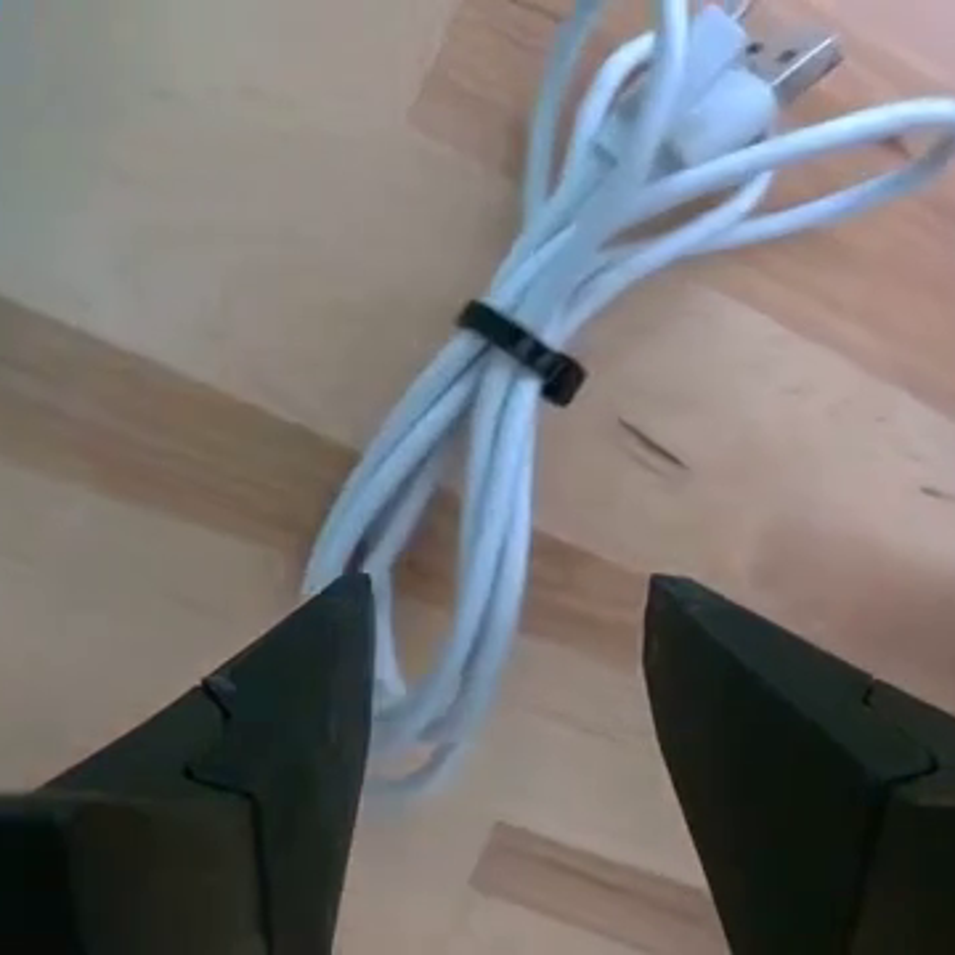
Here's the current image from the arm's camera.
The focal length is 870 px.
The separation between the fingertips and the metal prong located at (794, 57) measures 9.1 cm.
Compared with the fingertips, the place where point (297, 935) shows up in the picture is lower.
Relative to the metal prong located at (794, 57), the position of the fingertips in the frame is lower.
